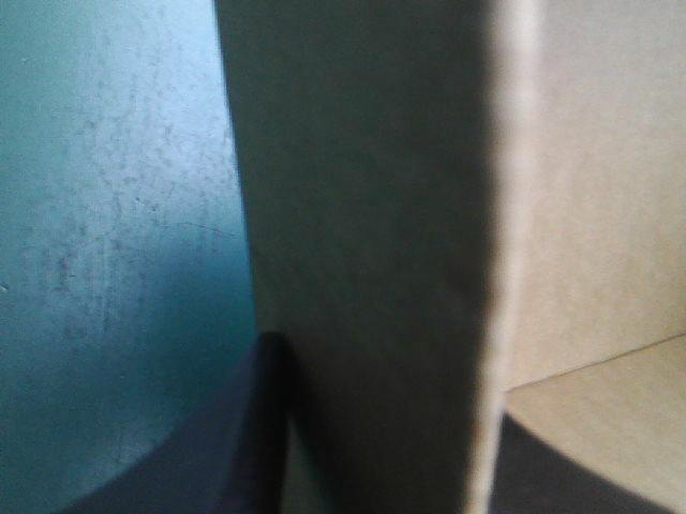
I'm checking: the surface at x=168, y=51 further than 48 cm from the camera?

No

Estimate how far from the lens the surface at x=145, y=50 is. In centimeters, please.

Approx. 31 cm

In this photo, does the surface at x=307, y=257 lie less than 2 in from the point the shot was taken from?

No

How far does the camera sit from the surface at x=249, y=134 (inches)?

Approx. 4 in

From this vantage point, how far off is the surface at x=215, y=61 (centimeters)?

Approx. 32 cm

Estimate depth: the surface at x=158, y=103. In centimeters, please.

Approx. 30 cm

